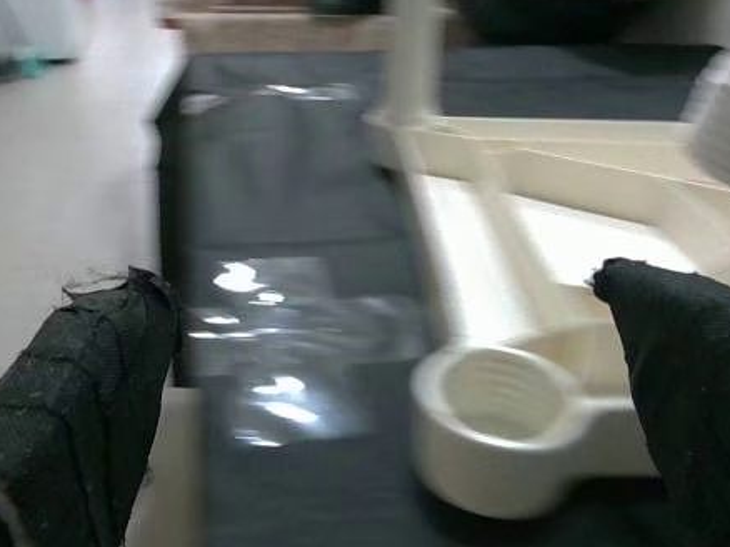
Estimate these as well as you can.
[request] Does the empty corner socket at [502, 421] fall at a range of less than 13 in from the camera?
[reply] yes
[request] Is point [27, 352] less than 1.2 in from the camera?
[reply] no
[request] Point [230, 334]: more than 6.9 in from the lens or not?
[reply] yes
